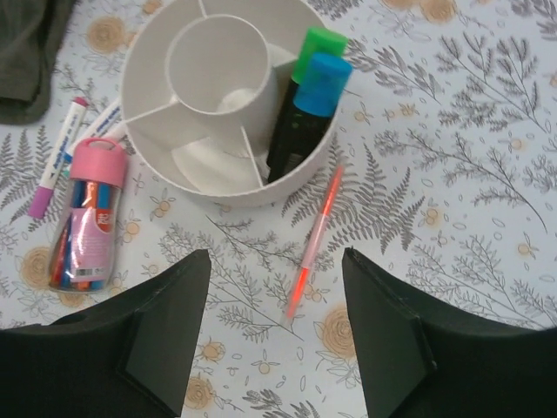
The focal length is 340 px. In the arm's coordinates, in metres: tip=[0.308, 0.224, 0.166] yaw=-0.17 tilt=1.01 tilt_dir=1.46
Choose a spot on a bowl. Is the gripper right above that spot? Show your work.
Bowl: at (218, 187)
Going straight down, the gripper lands at: (296, 258)
Gap right in the image ~ -0.064 m
Gap up in the image ~ 0.060 m
Image right, in the arm's axes = (cos(yaw), sin(yaw)) = (cos(-0.17), sin(-0.17)) = (0.986, -0.169)
Image up, in the arm's axes = (-sin(yaw), cos(yaw)) = (0.169, 0.986)
Move = gap right * image right + gap up * image up = -0.064 * (0.986, -0.169) + 0.060 * (0.169, 0.986) = (-0.053, 0.070) m
Goal = tip + move = (0.308, 0.224) + (-0.053, 0.070) = (0.255, 0.294) m
Length of the move = sqrt((-0.053)**2 + 0.070**2) = 0.088 m
Lined up (within 0.02 m)? 0.088 >= 0.02, so no
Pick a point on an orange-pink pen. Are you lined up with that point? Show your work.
Orange-pink pen: at (316, 239)
Going straight down, the gripper lands at: (296, 258)
Gap right in the image ~ 0.018 m
Gap up in the image ~ 0.016 m
Image right, in the arm's axes = (cos(yaw), sin(yaw)) = (cos(-0.17), sin(-0.17)) = (0.986, -0.169)
Image up, in the arm's axes = (-sin(yaw), cos(yaw)) = (0.169, 0.986)
Move = gap right * image right + gap up * image up = 0.018 * (0.986, -0.169) + 0.016 * (0.169, 0.986) = (0.020, 0.013) m
Goal = tip + move = (0.308, 0.224) + (0.020, 0.013) = (0.328, 0.237) m
Length of the move = sqrt(0.020**2 + 0.013**2) = 0.024 m
Lined up (within 0.02 m)? 0.024 >= 0.02, so no
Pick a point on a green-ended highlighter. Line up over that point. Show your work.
Green-ended highlighter: at (307, 61)
Going straight down, the gripper lands at: (296, 258)
Gap right in the image ~ 0.014 m
Gap up in the image ~ 0.118 m
Image right, in the arm's axes = (cos(yaw), sin(yaw)) = (cos(-0.17), sin(-0.17)) = (0.986, -0.169)
Image up, in the arm's axes = (-sin(yaw), cos(yaw)) = (0.169, 0.986)
Move = gap right * image right + gap up * image up = 0.014 * (0.986, -0.169) + 0.118 * (0.169, 0.986) = (0.034, 0.114) m
Goal = tip + move = (0.308, 0.224) + (0.034, 0.114) = (0.342, 0.338) m
Length of the move = sqrt(0.034**2 + 0.114**2) = 0.119 m
Lined up before moving (within 0.02 m)? 0.119 >= 0.02, so no
